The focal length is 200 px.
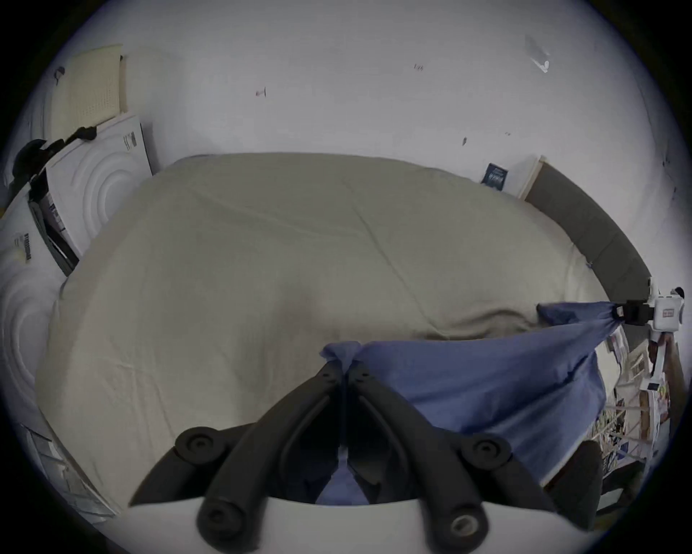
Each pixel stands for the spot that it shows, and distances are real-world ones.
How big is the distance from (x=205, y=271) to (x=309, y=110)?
0.79 meters

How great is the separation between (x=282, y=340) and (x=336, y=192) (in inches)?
15.20

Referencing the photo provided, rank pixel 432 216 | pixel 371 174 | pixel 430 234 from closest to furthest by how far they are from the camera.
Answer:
pixel 430 234, pixel 432 216, pixel 371 174

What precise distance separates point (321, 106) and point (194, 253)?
77.7 cm

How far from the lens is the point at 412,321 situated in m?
0.27

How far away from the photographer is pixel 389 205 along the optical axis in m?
0.47

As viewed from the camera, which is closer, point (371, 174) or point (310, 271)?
point (310, 271)

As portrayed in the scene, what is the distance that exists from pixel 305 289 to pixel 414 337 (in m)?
0.16

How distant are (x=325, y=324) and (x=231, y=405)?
0.488 ft

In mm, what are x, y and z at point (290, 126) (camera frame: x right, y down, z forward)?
(-240, -654, 701)

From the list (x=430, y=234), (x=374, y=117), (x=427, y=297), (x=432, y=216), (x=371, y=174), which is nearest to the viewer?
(x=427, y=297)

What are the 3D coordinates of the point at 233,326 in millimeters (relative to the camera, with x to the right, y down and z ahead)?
(-142, 61, 228)

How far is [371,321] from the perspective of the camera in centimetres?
26.0

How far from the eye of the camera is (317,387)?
0.08m

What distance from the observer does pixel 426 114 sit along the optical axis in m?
0.68

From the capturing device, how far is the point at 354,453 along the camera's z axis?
0.08 m

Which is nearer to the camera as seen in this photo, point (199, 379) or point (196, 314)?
point (199, 379)

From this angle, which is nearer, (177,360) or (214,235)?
(177,360)

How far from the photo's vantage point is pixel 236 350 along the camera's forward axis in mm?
210

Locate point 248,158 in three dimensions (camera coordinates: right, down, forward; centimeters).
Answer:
(-37.7, -46.0, 64.5)

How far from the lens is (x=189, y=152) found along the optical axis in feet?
2.25

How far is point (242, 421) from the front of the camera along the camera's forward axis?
0.16 meters

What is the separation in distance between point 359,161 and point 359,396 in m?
0.81
